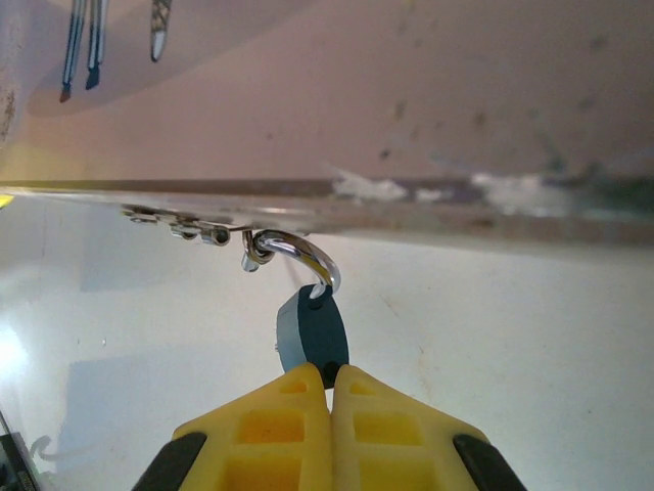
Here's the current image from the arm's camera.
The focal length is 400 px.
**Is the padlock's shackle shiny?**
Yes, it is.

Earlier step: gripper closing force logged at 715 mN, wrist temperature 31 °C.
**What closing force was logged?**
The logged closing force was 715 mN.

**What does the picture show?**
A yellow gripper is at a dark padlock hanging from a metal hasp on the edge of a light-coloured surface, with some thin metal tools nearby.

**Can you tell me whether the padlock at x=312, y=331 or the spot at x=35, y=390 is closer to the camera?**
The padlock at x=312, y=331 is nearer the lens.

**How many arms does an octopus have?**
Eight arms

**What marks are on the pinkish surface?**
It has scattered dark spots and smudges.

